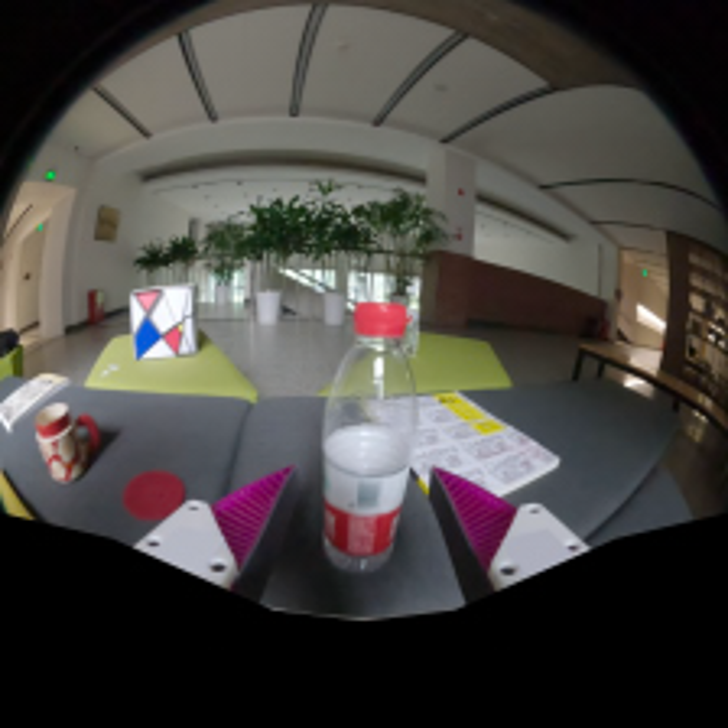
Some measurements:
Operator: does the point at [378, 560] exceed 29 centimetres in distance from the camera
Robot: No.
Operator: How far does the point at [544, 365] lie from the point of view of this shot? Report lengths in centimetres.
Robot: Around 273.1 centimetres.
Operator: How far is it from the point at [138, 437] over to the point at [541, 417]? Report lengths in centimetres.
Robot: Best guess: 79.5 centimetres.
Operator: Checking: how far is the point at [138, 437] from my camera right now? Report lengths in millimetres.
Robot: Depth: 339 millimetres.
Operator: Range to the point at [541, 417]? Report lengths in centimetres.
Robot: The point at [541, 417] sits about 54.3 centimetres away.
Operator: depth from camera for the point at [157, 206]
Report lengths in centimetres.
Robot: Close to 453.9 centimetres.
